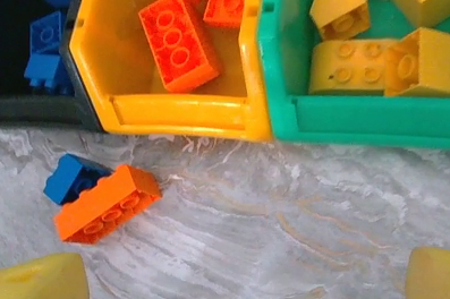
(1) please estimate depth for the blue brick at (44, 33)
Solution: The blue brick at (44, 33) lies at roughly 365 mm from the camera.
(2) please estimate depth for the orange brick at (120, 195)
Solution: The orange brick at (120, 195) lies at roughly 280 mm from the camera.
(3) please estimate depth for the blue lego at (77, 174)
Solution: The blue lego at (77, 174) lies at roughly 298 mm from the camera.
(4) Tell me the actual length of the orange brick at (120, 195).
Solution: Judging from the image, the orange brick at (120, 195) is about 70 mm long.
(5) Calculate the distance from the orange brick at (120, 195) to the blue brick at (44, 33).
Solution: Going straight from the orange brick at (120, 195) to the blue brick at (44, 33) covers 169 mm.
